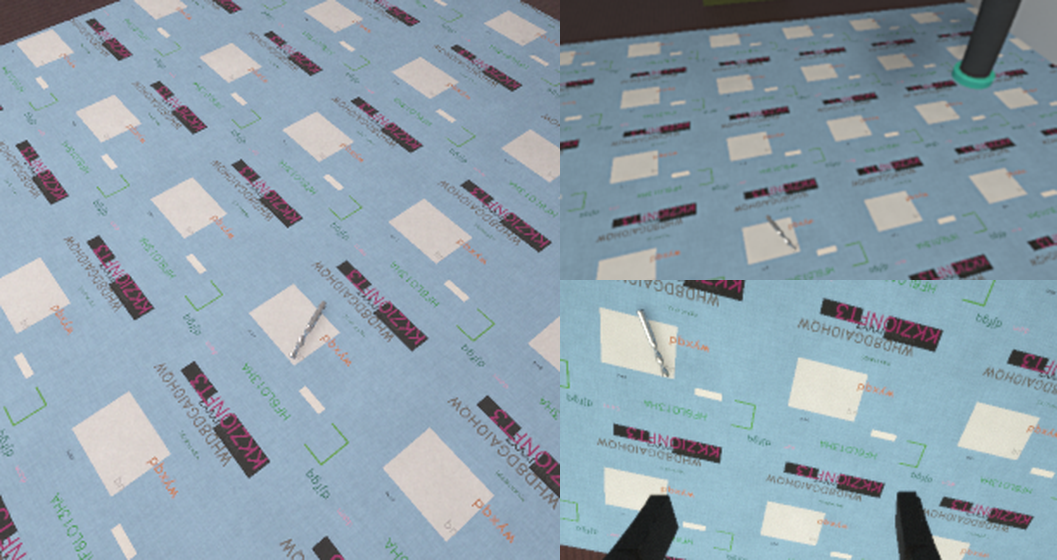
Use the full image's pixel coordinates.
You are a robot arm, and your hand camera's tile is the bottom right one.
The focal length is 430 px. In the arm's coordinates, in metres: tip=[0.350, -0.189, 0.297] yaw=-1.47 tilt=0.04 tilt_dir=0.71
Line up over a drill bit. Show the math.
Drill bit: at (651, 340)
Going straight down, the gripper lands at: (834, 286)
Error right in the image ~ -0.178 m
Error up in the image ~ -0.049 m
Image right, in the arm's axes = (cos(yaw), sin(yaw)) = (cos(-1.47), sin(-1.47)) = (0.101, -0.995)
Image up, in the arm's axes = (-sin(yaw), cos(yaw)) = (0.995, 0.101)
Move = error right * image right + error up * image up = -0.178 * (0.101, -0.995) + (-0.049) * (0.995, 0.101) = (-0.067, 0.172) m
Goal = tip + move = (0.350, -0.189) + (-0.067, 0.172) = (0.283, -0.017) m
Length of the move = sqrt((-0.067)**2 + 0.172**2) = 0.185 m
Lined up before the move (within 0.02 m)? 0.185 >= 0.02, so no
